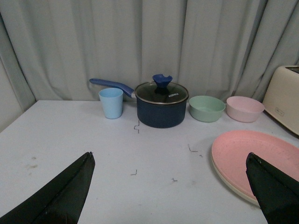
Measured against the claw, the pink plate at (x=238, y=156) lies right.
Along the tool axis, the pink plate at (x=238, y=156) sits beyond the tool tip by 265mm.
